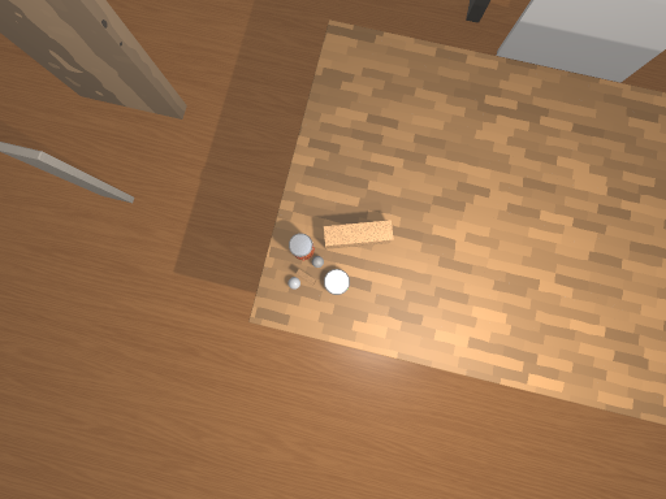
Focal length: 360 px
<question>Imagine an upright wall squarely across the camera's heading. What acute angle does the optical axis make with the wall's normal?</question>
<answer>about 82 degrees</answer>
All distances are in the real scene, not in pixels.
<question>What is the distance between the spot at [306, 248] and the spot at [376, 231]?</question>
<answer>about 0.229 m</answer>
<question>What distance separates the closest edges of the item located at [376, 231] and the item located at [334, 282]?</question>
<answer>about 0.071 m</answer>
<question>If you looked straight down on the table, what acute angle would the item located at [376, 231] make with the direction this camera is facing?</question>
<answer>about 85 degrees</answer>
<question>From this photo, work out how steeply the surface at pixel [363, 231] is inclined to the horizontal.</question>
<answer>about 0 degrees</answer>
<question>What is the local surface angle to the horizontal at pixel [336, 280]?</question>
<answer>about 0 degrees</answer>
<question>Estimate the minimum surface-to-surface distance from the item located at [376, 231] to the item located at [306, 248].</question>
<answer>about 0.037 m</answer>
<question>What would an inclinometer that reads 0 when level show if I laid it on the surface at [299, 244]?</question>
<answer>about 0 degrees</answer>
